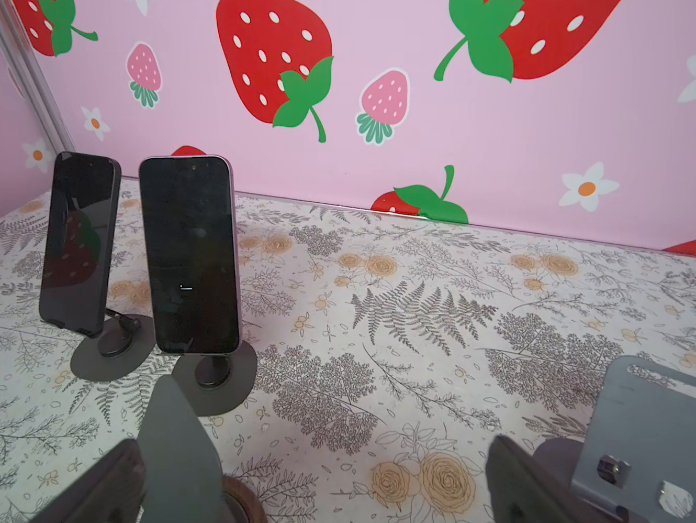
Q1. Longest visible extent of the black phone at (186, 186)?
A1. 145 mm

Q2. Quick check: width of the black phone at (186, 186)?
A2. 70 mm

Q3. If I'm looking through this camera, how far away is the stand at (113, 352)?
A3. 359 mm

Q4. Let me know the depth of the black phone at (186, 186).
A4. 265 mm

